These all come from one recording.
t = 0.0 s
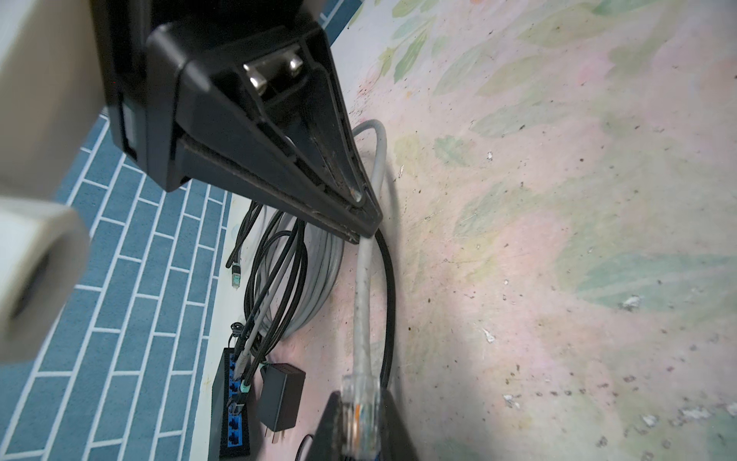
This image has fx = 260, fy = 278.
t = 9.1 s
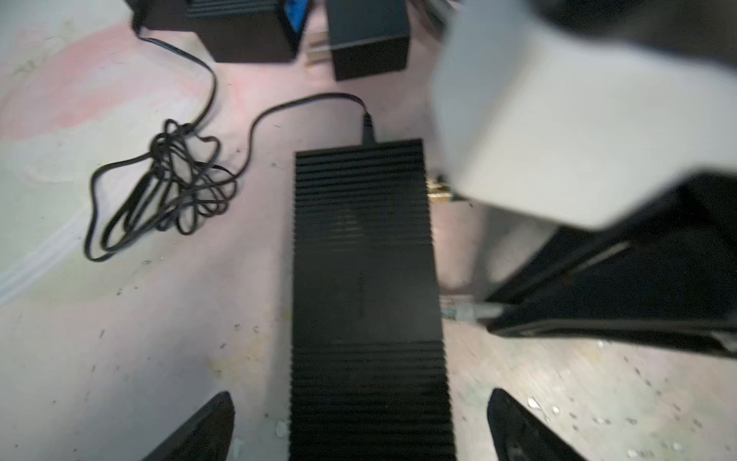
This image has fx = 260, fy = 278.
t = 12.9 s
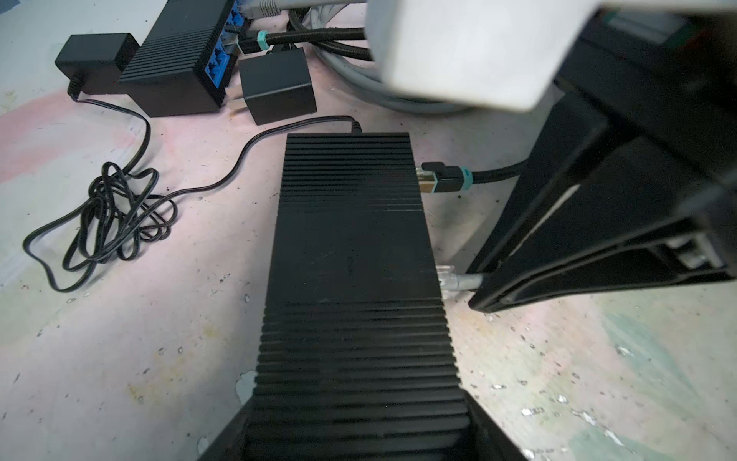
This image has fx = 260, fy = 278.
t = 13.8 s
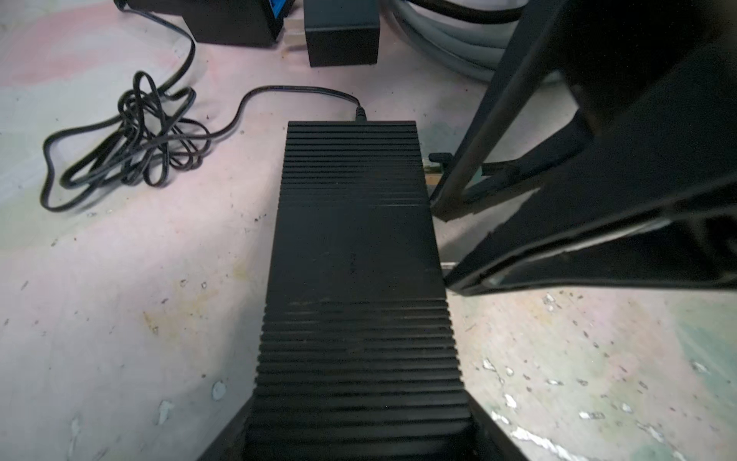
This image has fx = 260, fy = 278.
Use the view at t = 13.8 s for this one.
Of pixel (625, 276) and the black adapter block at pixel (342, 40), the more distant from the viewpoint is the black adapter block at pixel (342, 40).
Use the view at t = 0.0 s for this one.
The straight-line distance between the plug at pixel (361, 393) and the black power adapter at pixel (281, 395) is 0.191m.
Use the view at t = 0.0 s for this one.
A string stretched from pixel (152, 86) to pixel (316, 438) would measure 0.105m.
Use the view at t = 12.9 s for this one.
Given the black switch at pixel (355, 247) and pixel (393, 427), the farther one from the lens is the black switch at pixel (355, 247).
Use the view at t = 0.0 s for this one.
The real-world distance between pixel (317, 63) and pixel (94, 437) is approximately 0.584m.
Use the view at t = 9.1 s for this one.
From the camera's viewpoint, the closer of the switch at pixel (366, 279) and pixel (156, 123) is the switch at pixel (366, 279).
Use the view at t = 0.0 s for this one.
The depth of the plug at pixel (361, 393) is 0.088m.
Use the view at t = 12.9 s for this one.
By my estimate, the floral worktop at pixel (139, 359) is 0.145m from the camera.
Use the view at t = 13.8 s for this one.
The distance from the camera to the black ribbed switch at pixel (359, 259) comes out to 0.099m.
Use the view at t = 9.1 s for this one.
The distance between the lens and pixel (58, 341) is 0.150m.
